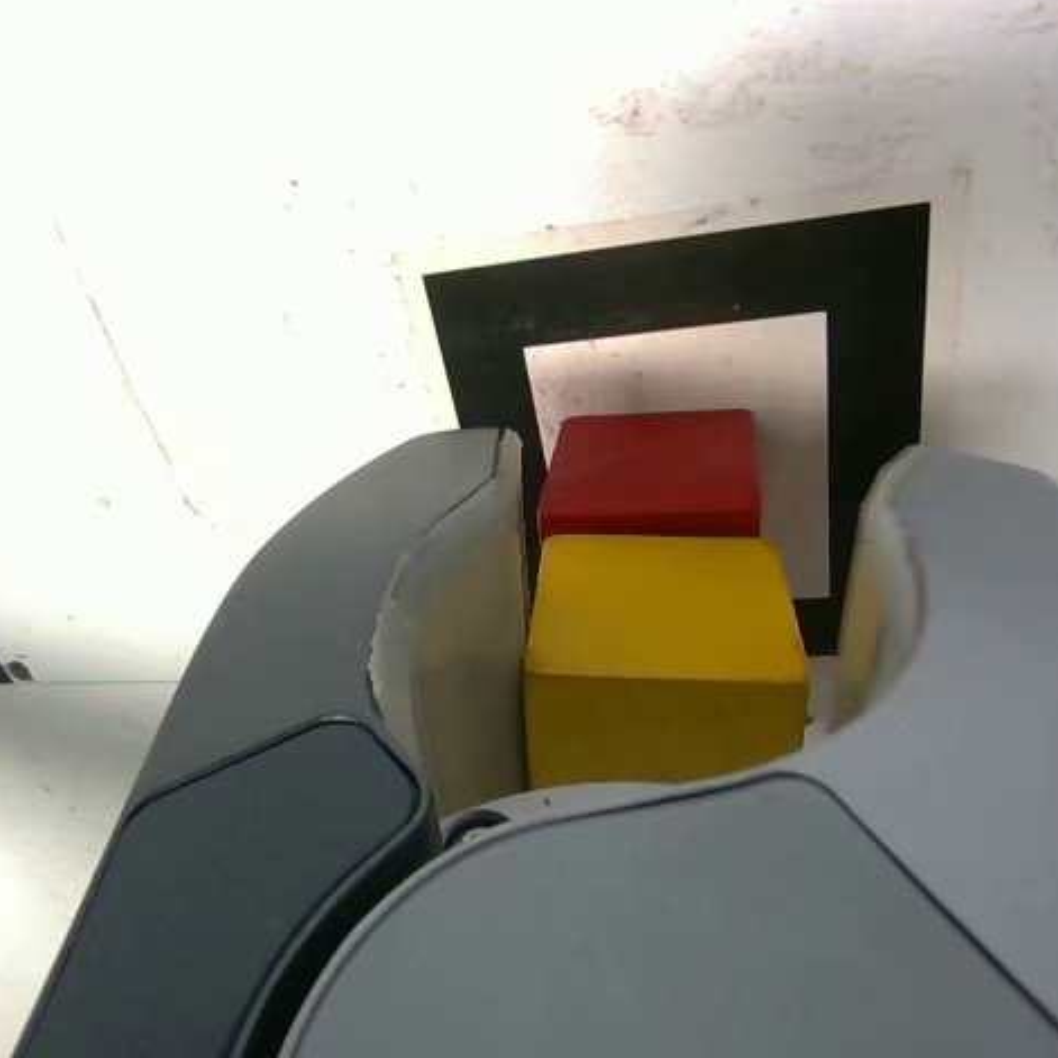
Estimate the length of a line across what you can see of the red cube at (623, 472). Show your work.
Real size ≈ 3.9 cm
Opposite edges: (549, 472), (758, 472)
Apparent size = 758 - 549 = 209 px
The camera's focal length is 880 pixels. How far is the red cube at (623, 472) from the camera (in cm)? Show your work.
Depth = focal length × real size / apparent size = 880 × 3.9 / 209 = 16.4 cm
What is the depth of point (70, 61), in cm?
17.1
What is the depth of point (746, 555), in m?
0.143
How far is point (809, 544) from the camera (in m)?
0.199
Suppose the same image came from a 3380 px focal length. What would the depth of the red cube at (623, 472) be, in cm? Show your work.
Depth = focal length × real size / apparent size = 3380 × 3.9 / 209 = 63.1 cm
